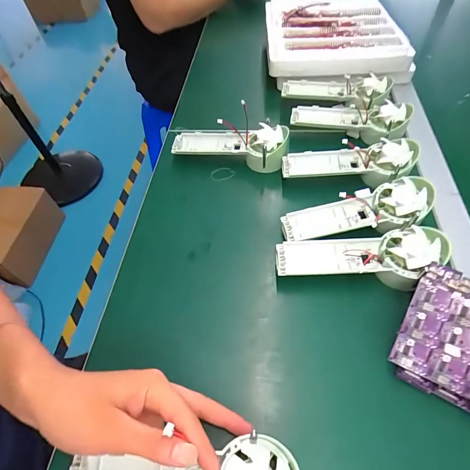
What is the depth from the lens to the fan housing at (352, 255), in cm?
34.8
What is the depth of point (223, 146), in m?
0.463
